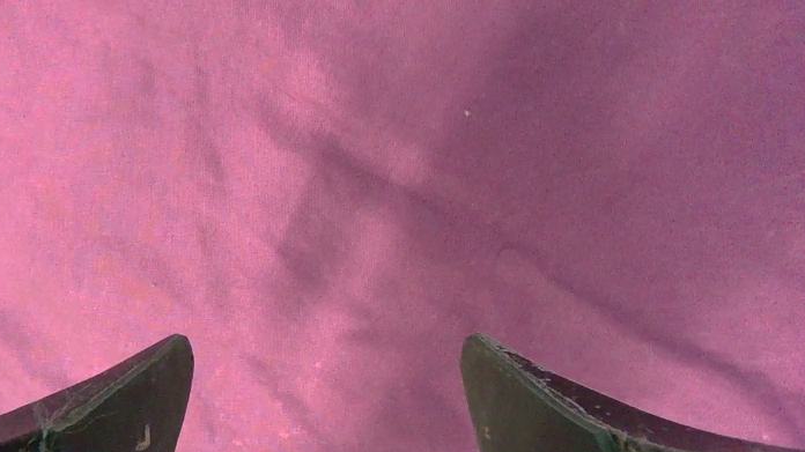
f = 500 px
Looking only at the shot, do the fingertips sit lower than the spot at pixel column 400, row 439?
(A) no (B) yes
A
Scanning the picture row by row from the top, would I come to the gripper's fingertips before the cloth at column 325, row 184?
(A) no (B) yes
A
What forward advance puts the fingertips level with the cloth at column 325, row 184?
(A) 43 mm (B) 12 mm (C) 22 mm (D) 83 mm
D
